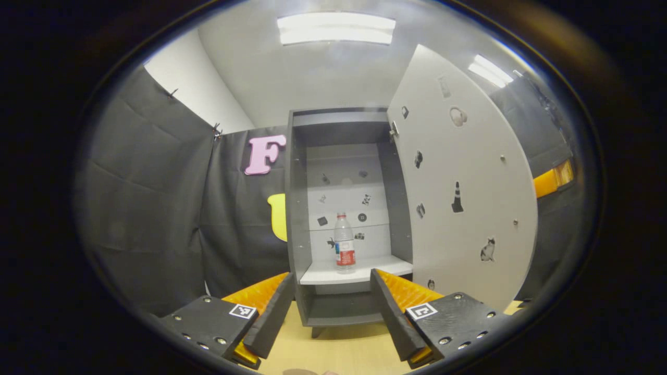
Can you tell how far the cabinet @ x=344, y=219 is from the camera? Report lengths in inches. Reply in plain English.
Answer: The cabinet @ x=344, y=219 has a depth from the camera of 21.7 inches.
Give me the range from the camera to the bottle @ x=344, y=244. Report lengths in inches. Reply in plain English.
Answer: The bottle @ x=344, y=244 appears at a camera distance of 19.9 inches.
Need to know the nearer one: pixel x=437, y=163 or pixel x=407, y=243. Reply in plain English.
Answer: Between pixel x=437, y=163 and pixel x=407, y=243, the one closer to the camera is pixel x=437, y=163.
Compute the depth of pixel x=213, y=154 in camera coordinates. Report lengths in inches. Reply in plain English.
Answer: As far as I can tell, pixel x=213, y=154 is 41.6 inches from the camera.
Quick one: pixel x=439, y=235 nearer the lens than pixel x=346, y=67? Return a boolean.
Answer: True
